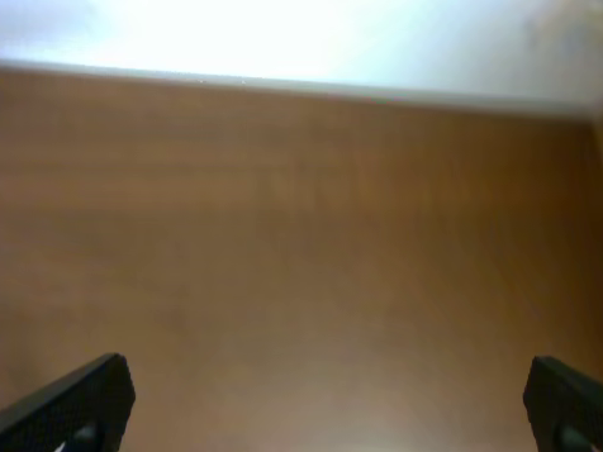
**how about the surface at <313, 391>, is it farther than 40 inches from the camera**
no

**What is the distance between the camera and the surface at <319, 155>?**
19.2 inches

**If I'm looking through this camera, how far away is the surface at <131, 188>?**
17.1 inches

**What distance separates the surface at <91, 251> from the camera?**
16.2 inches

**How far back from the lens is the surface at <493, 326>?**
18.8 inches

